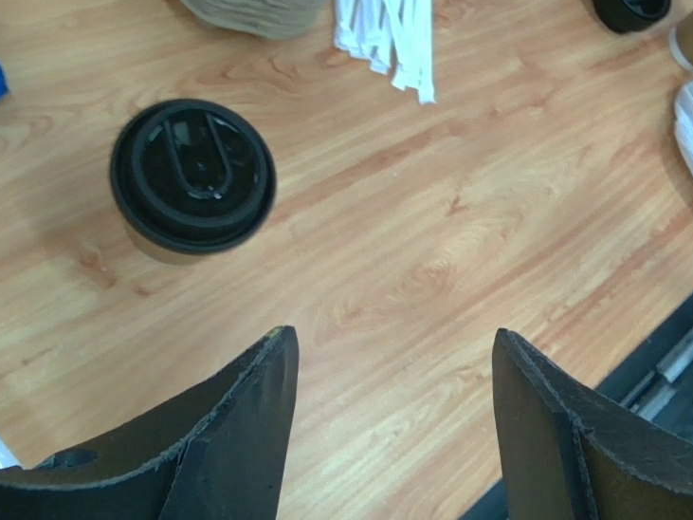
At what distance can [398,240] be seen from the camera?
49.5 cm

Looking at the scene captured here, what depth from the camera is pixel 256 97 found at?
478mm

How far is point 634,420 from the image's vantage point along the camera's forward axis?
3.47 inches

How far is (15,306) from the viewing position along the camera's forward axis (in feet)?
1.25

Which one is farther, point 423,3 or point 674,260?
point 674,260

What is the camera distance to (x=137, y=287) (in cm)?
41.0

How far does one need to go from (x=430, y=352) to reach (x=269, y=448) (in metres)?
0.37

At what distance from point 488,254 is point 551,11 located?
296 millimetres

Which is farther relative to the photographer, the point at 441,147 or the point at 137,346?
the point at 441,147

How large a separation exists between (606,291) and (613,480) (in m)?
0.55

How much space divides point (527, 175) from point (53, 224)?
1.293ft

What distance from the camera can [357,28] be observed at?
525 mm

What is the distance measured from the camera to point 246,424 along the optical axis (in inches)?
3.96

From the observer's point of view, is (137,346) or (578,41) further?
(578,41)

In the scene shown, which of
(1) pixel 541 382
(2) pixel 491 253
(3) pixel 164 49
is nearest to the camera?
(1) pixel 541 382

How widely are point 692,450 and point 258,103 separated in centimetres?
44.1

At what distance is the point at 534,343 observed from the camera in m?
0.52

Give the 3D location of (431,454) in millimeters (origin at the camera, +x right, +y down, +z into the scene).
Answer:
(65, 146, 459)

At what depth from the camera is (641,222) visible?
614 mm

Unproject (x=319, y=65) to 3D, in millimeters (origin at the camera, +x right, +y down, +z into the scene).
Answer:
(-21, -159, 508)

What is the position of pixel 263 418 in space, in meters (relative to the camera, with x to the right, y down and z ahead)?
(-0.015, 0.029, 0.112)

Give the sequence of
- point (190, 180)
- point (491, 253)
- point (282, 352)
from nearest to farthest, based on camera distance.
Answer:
point (282, 352) < point (190, 180) < point (491, 253)

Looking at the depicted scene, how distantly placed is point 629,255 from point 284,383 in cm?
54.8
